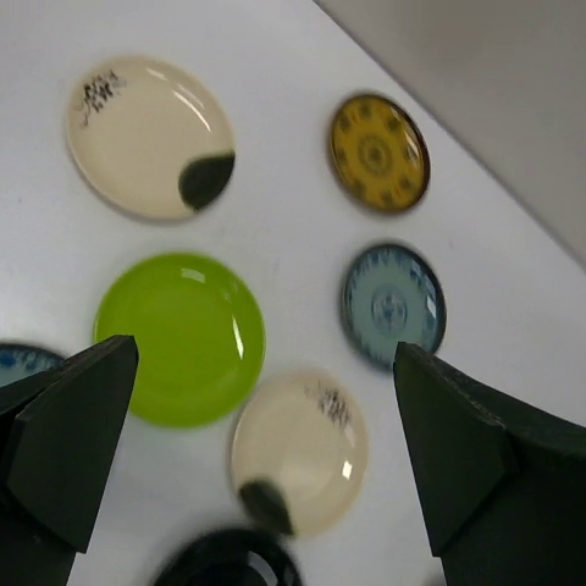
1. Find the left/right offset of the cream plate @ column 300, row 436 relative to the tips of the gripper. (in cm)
right 2.5 centimeters
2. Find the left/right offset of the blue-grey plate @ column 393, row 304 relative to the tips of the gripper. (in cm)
right 13.3 centimeters
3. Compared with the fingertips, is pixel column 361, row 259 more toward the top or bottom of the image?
top
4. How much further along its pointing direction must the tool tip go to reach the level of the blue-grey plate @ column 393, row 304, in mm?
roughly 263 millimeters
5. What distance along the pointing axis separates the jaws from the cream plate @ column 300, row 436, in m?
roughly 0.110 meters
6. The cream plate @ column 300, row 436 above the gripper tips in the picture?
no
